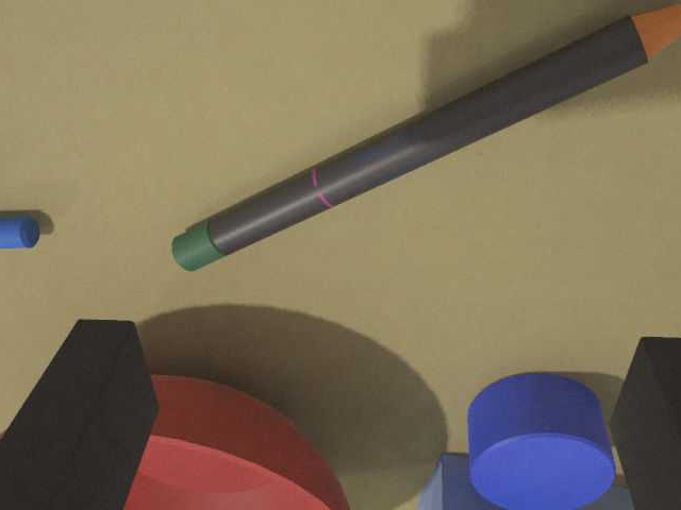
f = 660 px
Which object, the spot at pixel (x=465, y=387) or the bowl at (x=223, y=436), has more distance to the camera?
That's the spot at pixel (x=465, y=387).

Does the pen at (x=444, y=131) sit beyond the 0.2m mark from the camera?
no

